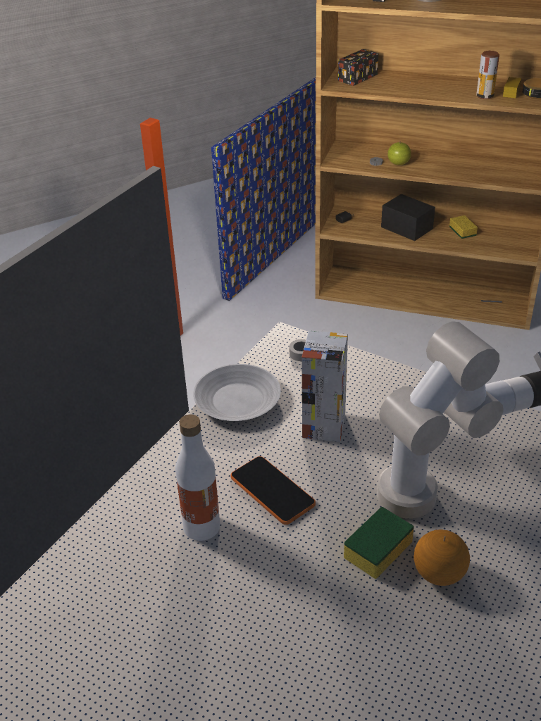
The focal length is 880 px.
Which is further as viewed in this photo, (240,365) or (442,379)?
(240,365)

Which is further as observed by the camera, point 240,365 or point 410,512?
point 240,365

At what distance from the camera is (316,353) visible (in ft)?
4.802

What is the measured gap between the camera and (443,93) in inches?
107.60

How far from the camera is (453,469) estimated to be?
1503 mm

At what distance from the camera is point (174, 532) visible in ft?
4.629

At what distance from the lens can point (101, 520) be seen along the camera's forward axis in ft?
4.708

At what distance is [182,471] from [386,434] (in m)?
0.431

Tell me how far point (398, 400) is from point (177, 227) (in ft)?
8.330

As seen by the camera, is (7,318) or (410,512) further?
(7,318)

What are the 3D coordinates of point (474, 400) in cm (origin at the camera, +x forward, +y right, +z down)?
(138.8, 32.3, 6.4)

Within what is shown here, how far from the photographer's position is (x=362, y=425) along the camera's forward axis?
1595 mm

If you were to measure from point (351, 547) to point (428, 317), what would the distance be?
1.947 m

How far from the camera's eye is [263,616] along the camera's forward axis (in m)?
1.283

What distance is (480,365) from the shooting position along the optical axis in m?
1.287

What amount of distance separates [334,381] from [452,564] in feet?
1.203

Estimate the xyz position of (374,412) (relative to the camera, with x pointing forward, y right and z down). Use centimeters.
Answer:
(162.1, 19.2, 9.7)
